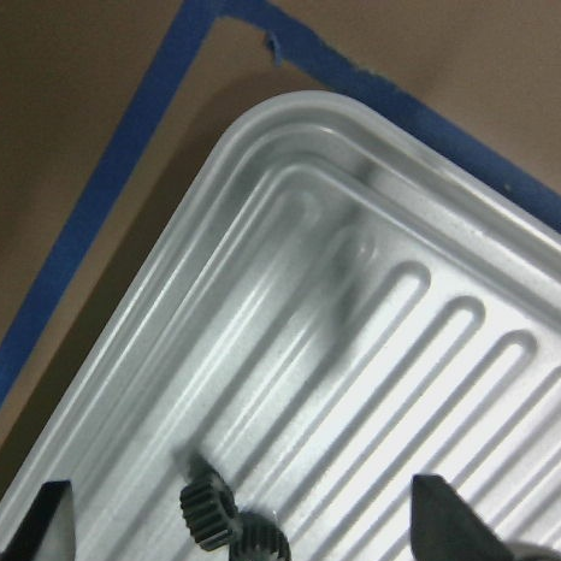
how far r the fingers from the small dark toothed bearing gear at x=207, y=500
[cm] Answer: 2.2 cm.
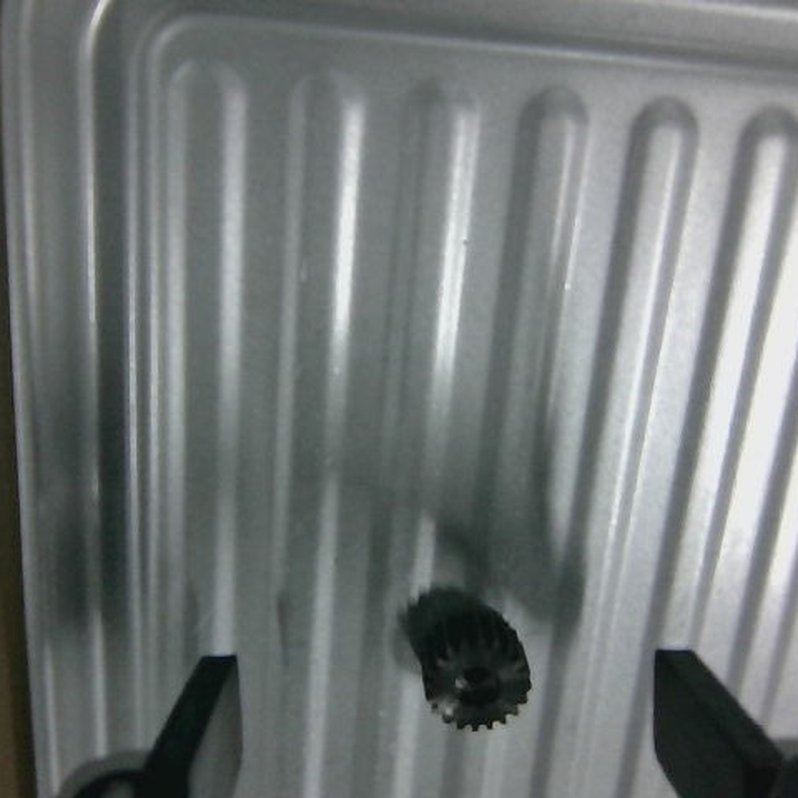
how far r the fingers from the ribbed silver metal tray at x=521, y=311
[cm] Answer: 7.7 cm.
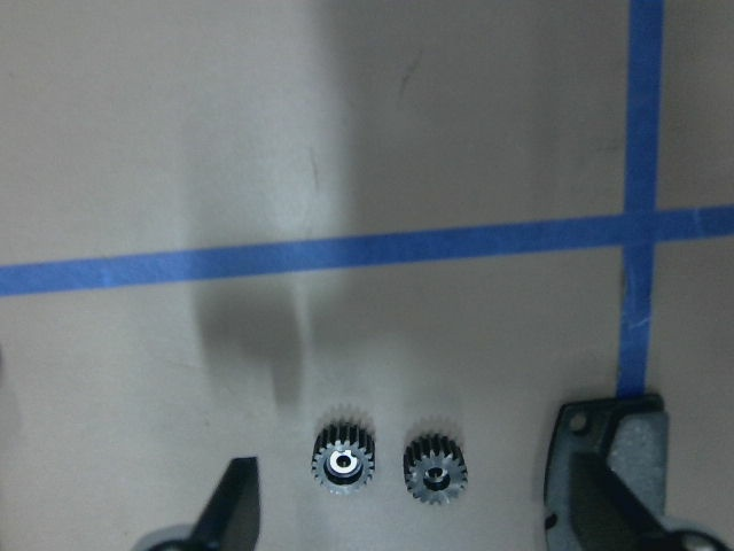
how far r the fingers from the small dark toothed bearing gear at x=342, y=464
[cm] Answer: 3.4 cm.
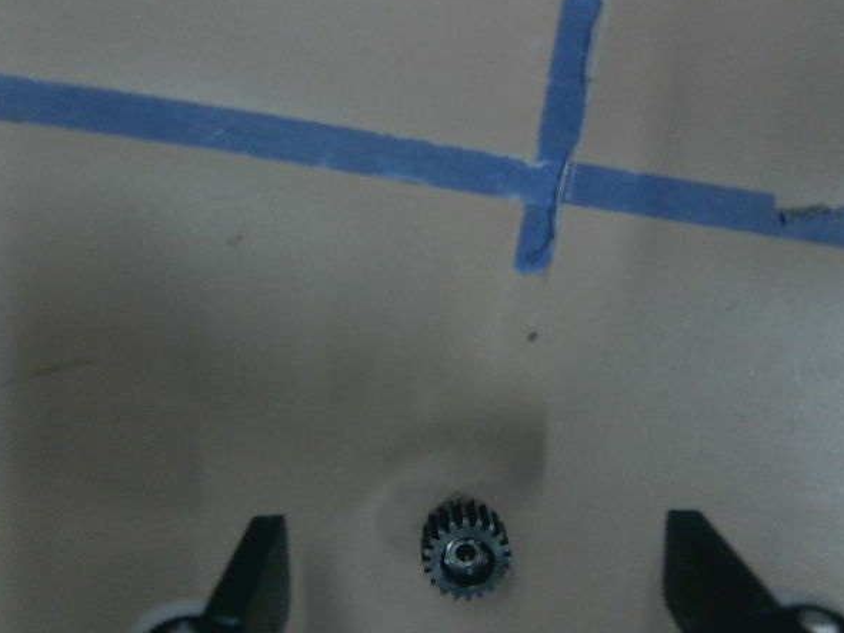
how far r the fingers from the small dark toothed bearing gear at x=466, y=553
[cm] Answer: 1.0 cm.
